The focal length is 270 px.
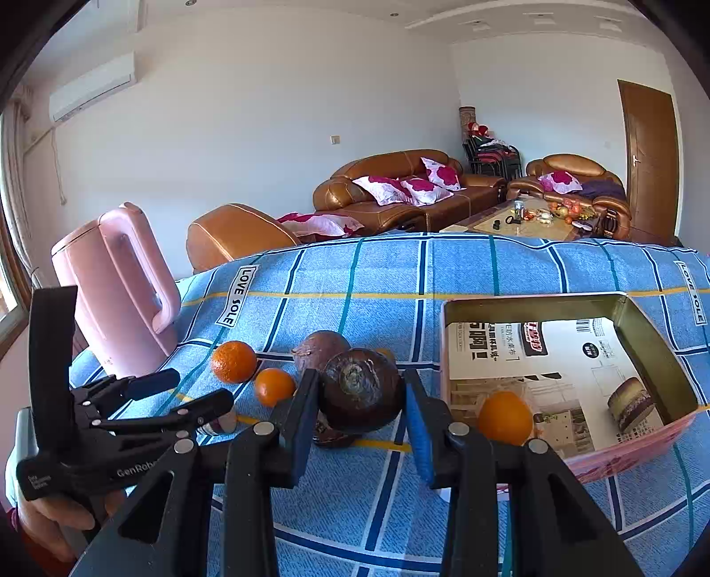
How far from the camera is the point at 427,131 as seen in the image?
2.965m

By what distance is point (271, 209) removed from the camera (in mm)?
2180

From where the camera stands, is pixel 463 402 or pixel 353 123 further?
pixel 353 123

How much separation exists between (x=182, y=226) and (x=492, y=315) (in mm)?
2228

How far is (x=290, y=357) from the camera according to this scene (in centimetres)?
26.4

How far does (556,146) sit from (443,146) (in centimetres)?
168.8

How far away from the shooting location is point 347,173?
2.303 m

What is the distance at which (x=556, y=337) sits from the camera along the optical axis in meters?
0.203

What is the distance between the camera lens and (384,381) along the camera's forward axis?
10.8 cm

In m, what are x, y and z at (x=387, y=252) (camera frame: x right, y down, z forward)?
(0.034, -0.061, 0.306)

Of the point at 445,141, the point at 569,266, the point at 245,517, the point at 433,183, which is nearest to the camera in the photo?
the point at 245,517

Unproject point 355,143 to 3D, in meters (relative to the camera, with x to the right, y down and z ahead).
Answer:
(-0.030, -1.668, 2.456)

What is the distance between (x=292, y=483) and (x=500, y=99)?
4.585m

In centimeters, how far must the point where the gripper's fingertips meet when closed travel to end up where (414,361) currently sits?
11.4

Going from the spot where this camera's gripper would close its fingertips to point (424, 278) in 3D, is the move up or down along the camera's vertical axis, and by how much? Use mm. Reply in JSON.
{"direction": "up", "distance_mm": 64}

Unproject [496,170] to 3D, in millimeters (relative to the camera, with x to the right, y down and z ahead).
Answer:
(1835, -1794, 2953)

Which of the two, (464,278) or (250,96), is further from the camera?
(250,96)

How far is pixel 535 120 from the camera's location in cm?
253.6

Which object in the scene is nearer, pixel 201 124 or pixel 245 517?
pixel 245 517

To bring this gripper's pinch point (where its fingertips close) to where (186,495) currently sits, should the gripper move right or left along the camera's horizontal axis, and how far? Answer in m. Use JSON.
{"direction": "left", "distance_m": 0.045}

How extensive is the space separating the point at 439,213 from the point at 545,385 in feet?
6.912

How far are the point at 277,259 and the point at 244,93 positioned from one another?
7.568 ft

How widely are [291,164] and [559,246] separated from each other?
239.1 cm

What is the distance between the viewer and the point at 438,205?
2130mm

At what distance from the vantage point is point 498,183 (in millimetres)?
2687

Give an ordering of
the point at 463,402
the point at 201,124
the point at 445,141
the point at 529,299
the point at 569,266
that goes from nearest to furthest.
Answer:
1. the point at 463,402
2. the point at 529,299
3. the point at 569,266
4. the point at 201,124
5. the point at 445,141

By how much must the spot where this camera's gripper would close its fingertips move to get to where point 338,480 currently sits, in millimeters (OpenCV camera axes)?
(-13, 76, 19)
